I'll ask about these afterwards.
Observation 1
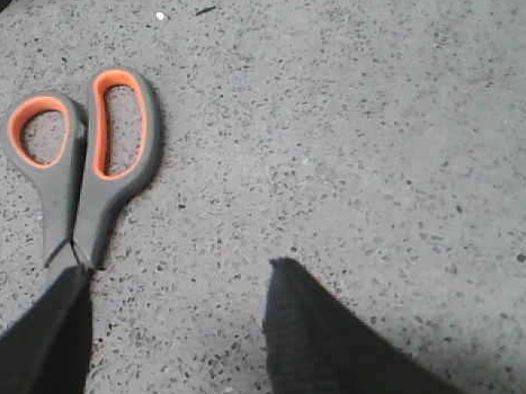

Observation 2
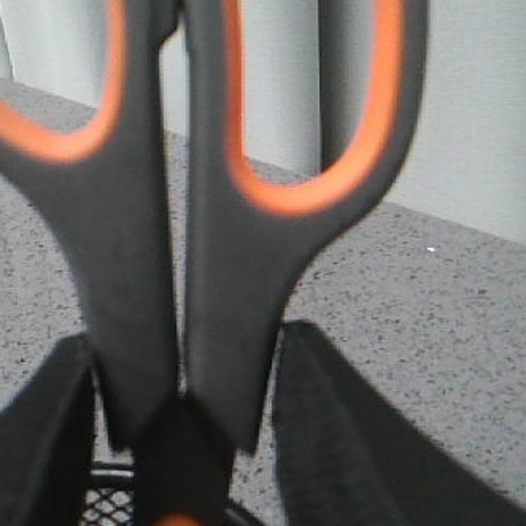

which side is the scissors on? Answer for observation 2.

left

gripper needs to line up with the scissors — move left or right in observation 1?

left

